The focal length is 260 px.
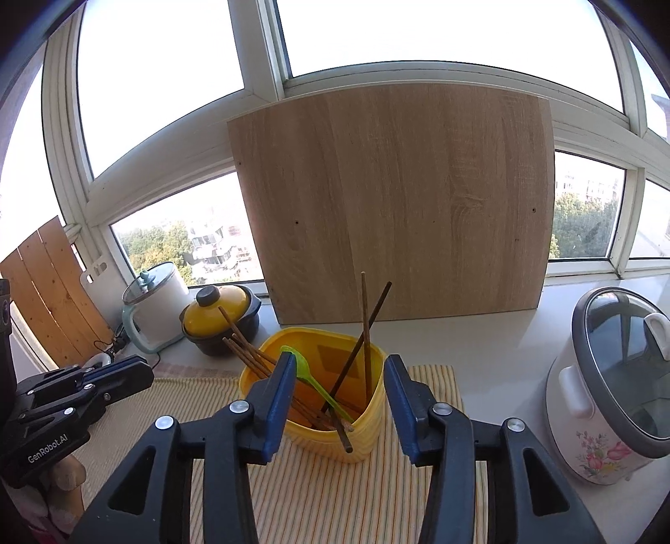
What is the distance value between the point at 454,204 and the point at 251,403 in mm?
383

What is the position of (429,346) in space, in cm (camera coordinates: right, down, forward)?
(15.4, 9.5, 40.2)

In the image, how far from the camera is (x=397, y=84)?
27.5cm

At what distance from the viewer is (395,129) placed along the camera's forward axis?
1.025ft

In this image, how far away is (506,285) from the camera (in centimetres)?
39.6

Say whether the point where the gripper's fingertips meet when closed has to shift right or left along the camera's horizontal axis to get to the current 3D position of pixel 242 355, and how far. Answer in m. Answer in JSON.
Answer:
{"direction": "left", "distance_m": 0.099}

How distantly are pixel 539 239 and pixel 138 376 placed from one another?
1.789 ft

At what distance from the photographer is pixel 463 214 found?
35.5 centimetres

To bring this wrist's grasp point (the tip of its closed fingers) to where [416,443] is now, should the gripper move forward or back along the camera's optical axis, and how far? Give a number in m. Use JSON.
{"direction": "back", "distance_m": 0.062}

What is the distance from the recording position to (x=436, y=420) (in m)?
0.071

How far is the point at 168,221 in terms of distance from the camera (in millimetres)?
570

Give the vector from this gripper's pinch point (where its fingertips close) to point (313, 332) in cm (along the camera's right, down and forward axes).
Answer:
(-2.8, 1.2, 15.4)

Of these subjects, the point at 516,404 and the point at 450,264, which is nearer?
the point at 516,404

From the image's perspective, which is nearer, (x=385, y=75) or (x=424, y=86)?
(x=424, y=86)

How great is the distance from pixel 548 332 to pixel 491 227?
227 millimetres

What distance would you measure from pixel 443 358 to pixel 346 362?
0.615ft

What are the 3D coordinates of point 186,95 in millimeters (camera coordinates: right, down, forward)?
(-300, -387, 335)

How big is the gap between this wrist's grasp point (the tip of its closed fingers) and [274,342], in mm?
171

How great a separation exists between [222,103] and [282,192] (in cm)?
21.2

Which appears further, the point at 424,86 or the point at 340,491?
the point at 424,86

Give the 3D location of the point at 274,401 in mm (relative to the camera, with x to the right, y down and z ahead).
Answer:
(-22, 40, 83)

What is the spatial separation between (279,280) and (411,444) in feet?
1.389

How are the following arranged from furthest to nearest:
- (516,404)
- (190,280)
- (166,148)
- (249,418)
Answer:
1. (190,280)
2. (166,148)
3. (516,404)
4. (249,418)

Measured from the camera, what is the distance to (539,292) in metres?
0.385

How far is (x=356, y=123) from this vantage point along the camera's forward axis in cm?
31.6

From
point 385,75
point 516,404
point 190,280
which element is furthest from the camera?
point 190,280

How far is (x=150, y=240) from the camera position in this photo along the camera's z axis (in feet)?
1.993
